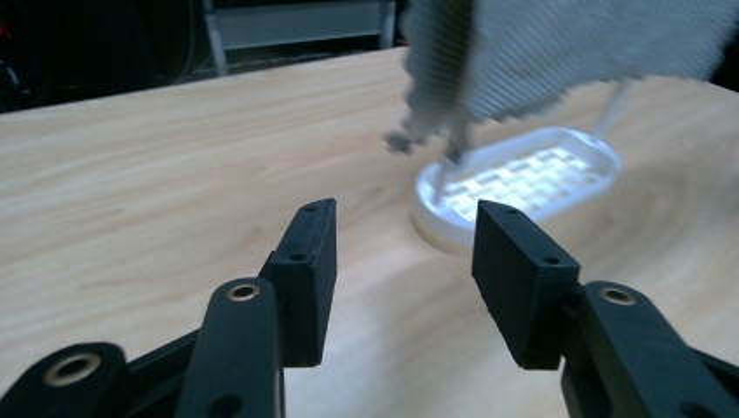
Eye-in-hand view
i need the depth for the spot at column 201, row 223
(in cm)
~24.5 cm
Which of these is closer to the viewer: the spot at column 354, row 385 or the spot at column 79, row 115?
the spot at column 354, row 385
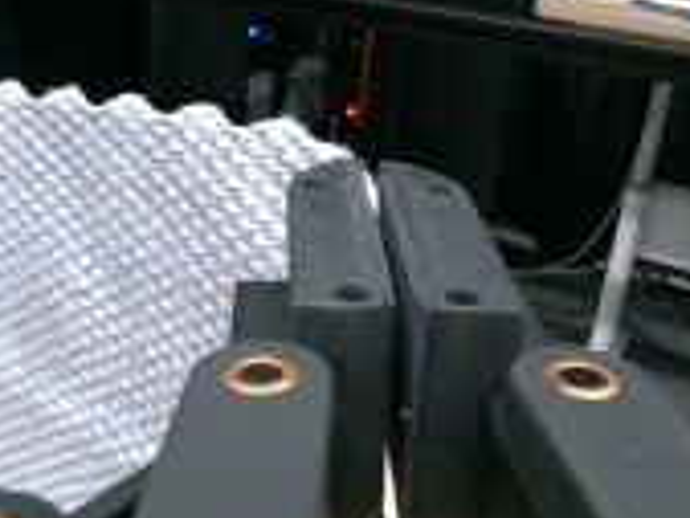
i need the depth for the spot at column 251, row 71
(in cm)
~177.1 cm
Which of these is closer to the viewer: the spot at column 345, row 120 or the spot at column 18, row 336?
the spot at column 18, row 336
